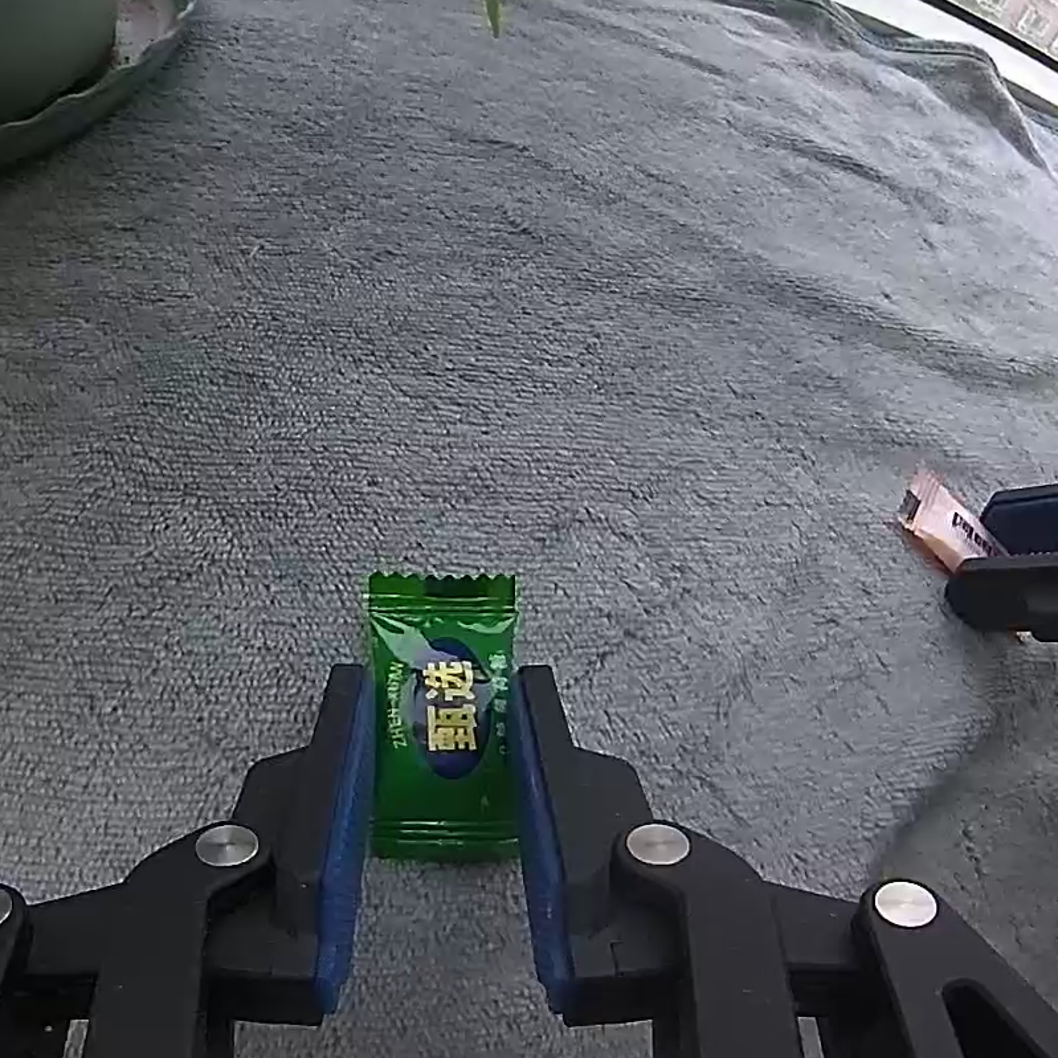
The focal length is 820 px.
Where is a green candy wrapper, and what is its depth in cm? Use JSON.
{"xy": [438, 630], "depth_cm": 12.9}
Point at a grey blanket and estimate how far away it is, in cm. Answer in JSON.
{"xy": [27, 487], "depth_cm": 13.4}
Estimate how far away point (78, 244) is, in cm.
16.3
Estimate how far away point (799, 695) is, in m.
0.143
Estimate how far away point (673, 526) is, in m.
0.157
